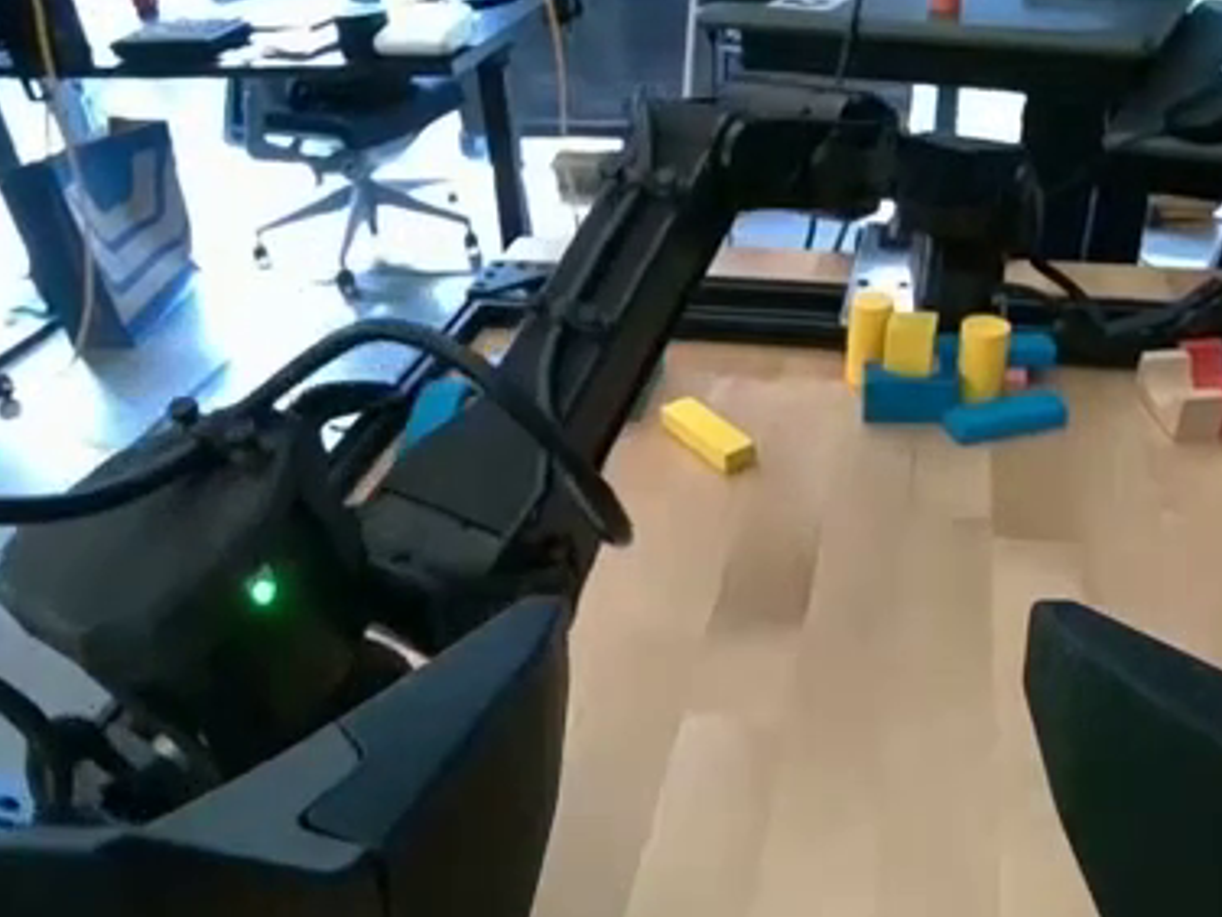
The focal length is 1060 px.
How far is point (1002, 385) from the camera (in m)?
0.674
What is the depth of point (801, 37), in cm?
103.5
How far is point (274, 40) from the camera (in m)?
1.997
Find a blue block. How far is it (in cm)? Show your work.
Position in the image: (1025, 414)
Edges: (948, 429), (1063, 406)
Size in the image = sqrt((1063 - 948)**2 + (429 - 406)**2) = 117 px
Actual size ~ 7.4 cm
Depth = focal length * actual size / size in the image = 1060 * 7.4 / 117 = 67.0 cm
